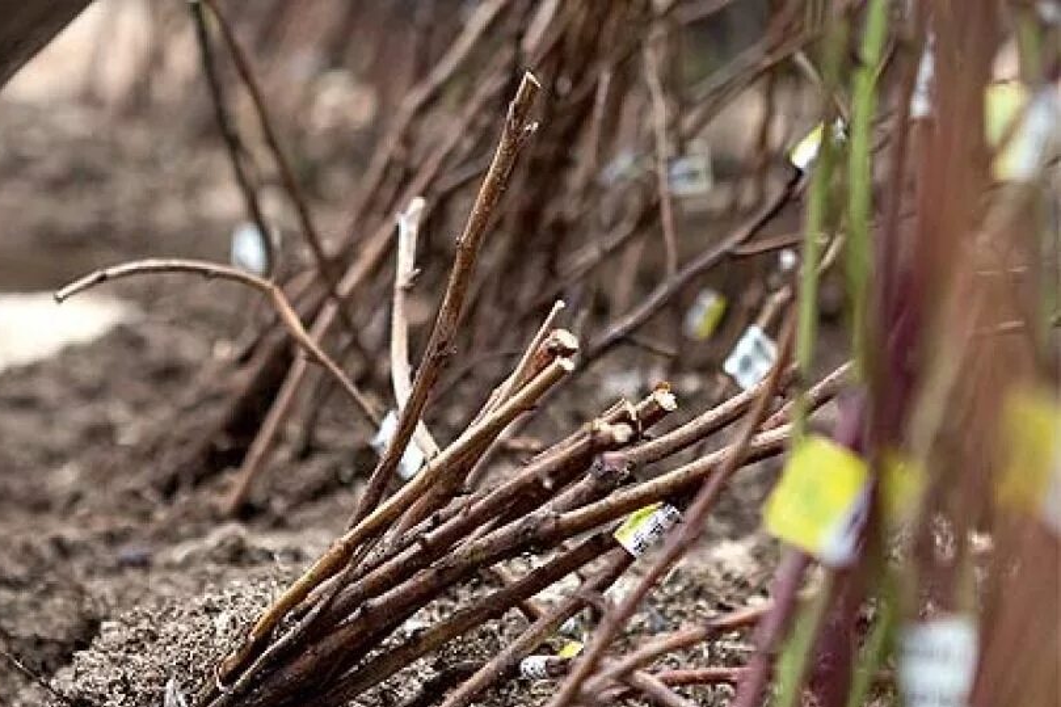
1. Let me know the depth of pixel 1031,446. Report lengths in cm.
89.6 cm.
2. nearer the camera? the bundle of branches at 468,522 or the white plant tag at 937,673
It looks like the white plant tag is nearer.
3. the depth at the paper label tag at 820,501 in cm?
Somewhere near 97.9 cm.
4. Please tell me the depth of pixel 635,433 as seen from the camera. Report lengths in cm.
I'd say 116.2 cm.
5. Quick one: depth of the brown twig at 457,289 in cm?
The camera is 124.8 cm from the brown twig at 457,289.
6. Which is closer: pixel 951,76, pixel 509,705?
Pixel 951,76 is closest.
